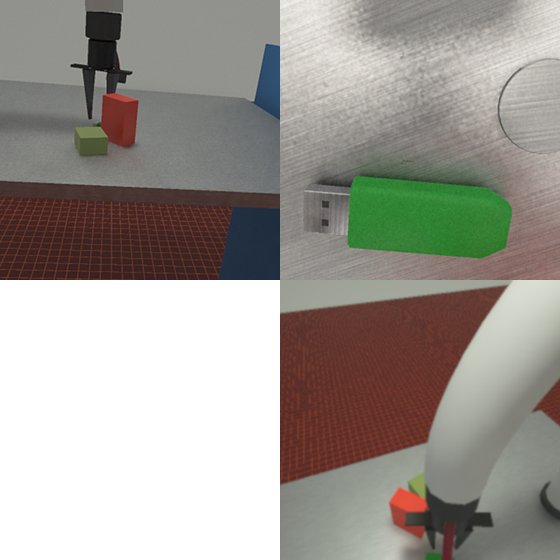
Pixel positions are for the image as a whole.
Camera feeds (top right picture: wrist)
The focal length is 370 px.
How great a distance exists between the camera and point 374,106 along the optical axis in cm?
9.5

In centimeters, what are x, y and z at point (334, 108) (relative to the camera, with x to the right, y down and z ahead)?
(-2.2, -0.8, 9.5)

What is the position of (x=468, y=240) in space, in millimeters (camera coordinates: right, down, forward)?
(13, 26, 96)

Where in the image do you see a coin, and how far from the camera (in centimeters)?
(546,106), 9.3 centimeters

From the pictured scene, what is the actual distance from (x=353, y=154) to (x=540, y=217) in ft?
0.18

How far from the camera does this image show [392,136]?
3.83 inches

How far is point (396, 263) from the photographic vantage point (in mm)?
109

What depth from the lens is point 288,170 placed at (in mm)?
100

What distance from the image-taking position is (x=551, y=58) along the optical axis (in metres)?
0.09

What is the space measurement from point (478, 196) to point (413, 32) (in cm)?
4.4

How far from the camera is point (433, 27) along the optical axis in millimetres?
90

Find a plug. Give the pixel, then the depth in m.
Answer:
[410,216], 0.094 m

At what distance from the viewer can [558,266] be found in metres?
0.11

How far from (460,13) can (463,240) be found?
56 millimetres

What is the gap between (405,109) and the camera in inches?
3.75
